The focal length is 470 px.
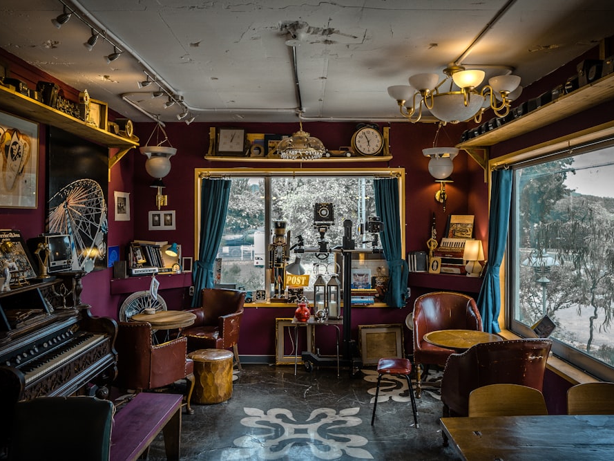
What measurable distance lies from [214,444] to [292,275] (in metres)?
2.73

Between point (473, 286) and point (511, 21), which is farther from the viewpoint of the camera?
point (473, 286)

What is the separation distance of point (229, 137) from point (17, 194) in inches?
109

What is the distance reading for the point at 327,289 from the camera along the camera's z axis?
5.64m

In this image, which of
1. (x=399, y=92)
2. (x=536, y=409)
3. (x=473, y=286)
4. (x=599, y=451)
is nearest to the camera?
(x=599, y=451)

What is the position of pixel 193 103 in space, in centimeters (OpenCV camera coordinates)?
(-127, -143, 524)

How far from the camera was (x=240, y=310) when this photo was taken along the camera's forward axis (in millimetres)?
5601

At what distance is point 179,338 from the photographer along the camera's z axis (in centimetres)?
440

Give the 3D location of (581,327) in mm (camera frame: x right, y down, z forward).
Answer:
(2250, 799, 3828)

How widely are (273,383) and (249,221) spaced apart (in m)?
2.16

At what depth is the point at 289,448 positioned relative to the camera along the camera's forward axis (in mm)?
3692

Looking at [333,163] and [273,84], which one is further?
[333,163]

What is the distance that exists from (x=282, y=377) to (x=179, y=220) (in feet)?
7.89

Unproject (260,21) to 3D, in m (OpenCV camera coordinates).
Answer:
(-0.31, -1.38, 3.07)

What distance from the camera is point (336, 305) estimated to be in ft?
18.4

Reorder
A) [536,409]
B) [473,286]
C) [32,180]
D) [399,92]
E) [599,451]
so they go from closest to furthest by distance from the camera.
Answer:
[599,451] < [536,409] < [399,92] < [32,180] < [473,286]

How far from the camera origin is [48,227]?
4223 millimetres

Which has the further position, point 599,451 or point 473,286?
point 473,286

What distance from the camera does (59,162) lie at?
437cm

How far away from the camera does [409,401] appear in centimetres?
471

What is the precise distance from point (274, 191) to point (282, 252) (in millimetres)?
857

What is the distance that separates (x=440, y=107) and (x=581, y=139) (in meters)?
1.38

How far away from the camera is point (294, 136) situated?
4625 millimetres
